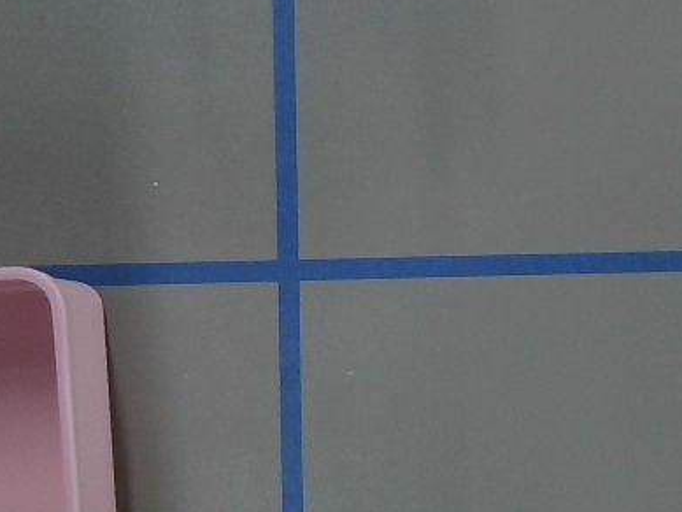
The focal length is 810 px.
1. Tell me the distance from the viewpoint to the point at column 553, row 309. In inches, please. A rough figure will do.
15 inches
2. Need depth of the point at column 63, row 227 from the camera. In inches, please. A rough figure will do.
15 inches
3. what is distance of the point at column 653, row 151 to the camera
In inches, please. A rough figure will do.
16 inches
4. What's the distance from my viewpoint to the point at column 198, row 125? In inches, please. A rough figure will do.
15 inches
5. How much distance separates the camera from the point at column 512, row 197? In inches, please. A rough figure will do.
15 inches
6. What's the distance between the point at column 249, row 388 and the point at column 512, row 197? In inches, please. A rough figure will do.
6 inches
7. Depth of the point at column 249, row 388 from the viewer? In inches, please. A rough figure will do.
15 inches
